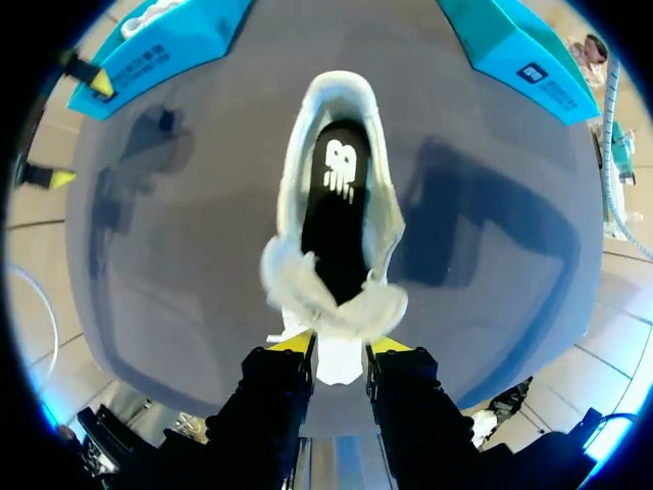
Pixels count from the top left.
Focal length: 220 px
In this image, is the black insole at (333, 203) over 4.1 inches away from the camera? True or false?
True.

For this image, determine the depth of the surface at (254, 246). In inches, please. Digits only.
9.1

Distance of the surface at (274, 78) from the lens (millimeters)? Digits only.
205

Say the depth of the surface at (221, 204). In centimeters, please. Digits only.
22.3

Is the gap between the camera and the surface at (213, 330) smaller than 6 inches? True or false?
False.

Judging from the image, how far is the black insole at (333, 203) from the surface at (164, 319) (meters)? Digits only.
0.304

